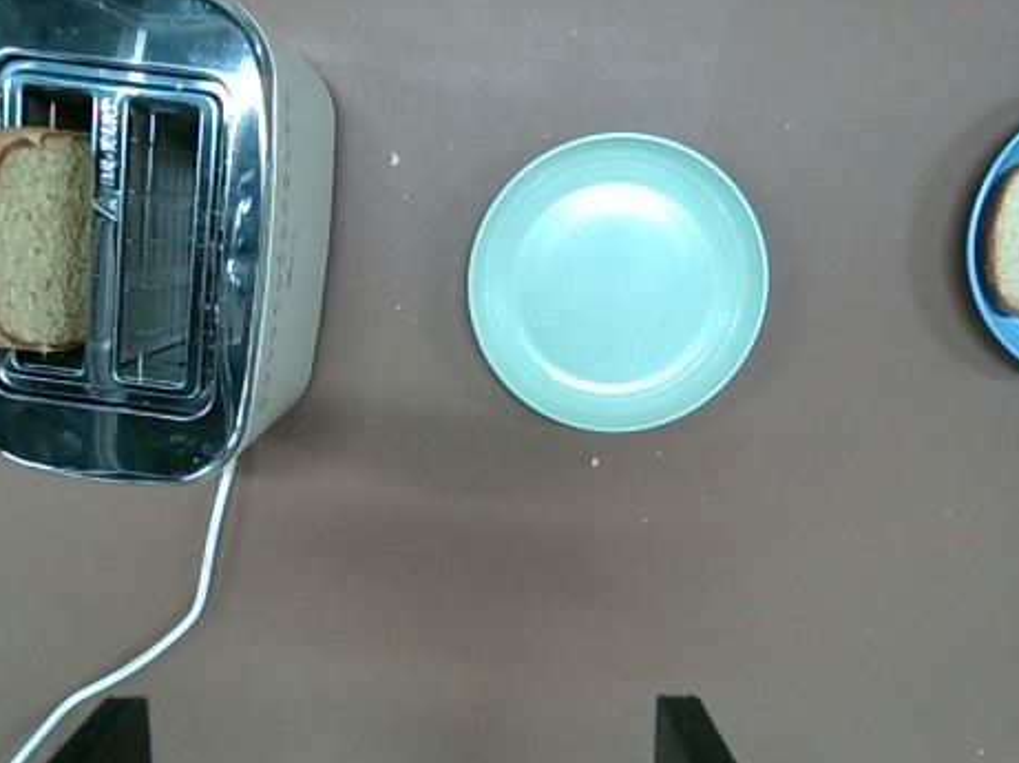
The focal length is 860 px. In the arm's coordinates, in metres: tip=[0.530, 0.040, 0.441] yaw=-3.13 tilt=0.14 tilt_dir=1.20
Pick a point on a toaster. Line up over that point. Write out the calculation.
Toaster: pixel (211, 124)
Going straight down, the gripper lands at: (478, 345)
Gap right in the image ≈ -0.119 m
Gap up in the image ≈ 0.133 m
Image right, in the arm's axes = (cos(yaw), sin(yaw)) = (cos(-3.13), sin(-3.13)) = (-1.000, -0.012)
Image up, in the arm's axes = (-sin(yaw), cos(yaw)) = (0.012, -1.000)
Move = gap right × image right + gap up × image up = -0.119 × (-1.000, -0.012) + 0.133 × (0.012, -1.000) = (0.121, -0.132) m
New position = tip + move = (0.530, 0.040) + (0.121, -0.132) = (0.651, -0.092) m
Distance to move = √(0.121² + (-0.132)²) = 0.179 m
Already lined up (within 0.02 m)? 0.179 ≥ 0.02, so no
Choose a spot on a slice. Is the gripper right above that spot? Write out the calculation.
Slice: pixel (23, 182)
Going straight down, the gripper lands at: (478, 345)
Gap right in the image ≈ -0.201 m
Gap up in the image ≈ 0.108 m
Image right, in the arm's axes = (cos(yaw), sin(yaw)) = (cos(-3.13), sin(-3.13)) = (-1.000, -0.012)
Image up, in the arm's axes = (-sin(yaw), cos(yaw)) = (0.012, -1.000)
Move = gap right × image right + gap up × image up = -0.201 × (-1.000, -0.012) + 0.108 × (0.012, -1.000) = (0.202, -0.106) m
New position = tip + move = (0.530, 0.040) + (0.202, -0.106) = (0.732, -0.066) m
Distance to move = √(0.202² + (-0.106)²) = 0.228 m
Lined up (within 0.02 m)? 0.228 ≥ 0.02, so no
